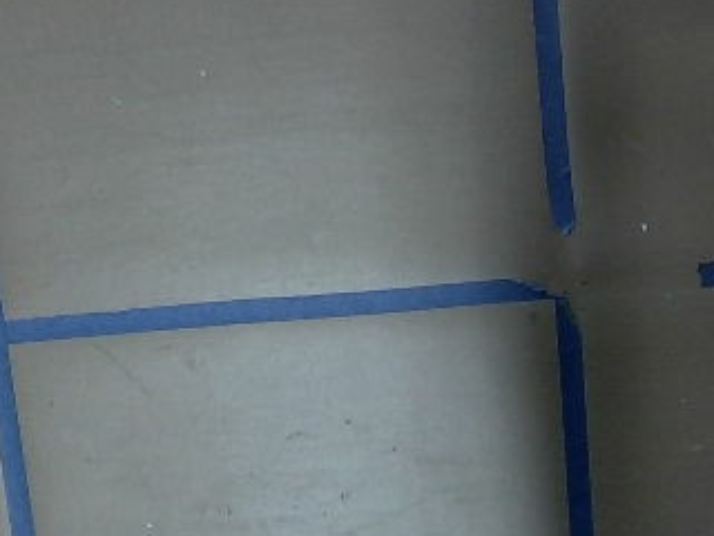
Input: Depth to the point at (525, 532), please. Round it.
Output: 45 centimetres.
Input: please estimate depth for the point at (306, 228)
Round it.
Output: 44 centimetres.
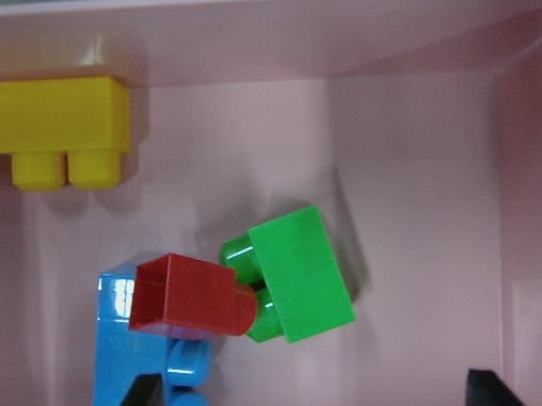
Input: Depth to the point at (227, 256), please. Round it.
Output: 26 centimetres.
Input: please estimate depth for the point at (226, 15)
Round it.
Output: 20 centimetres.
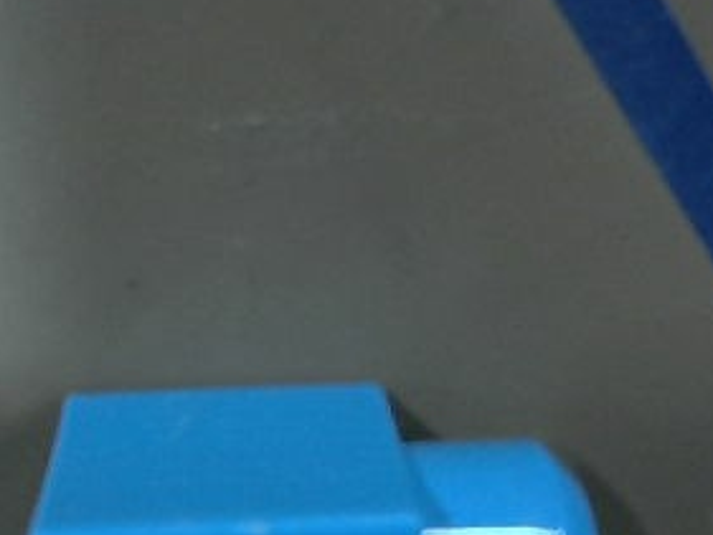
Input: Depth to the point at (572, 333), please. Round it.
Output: 14 centimetres.
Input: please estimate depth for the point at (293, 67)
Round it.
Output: 13 centimetres.
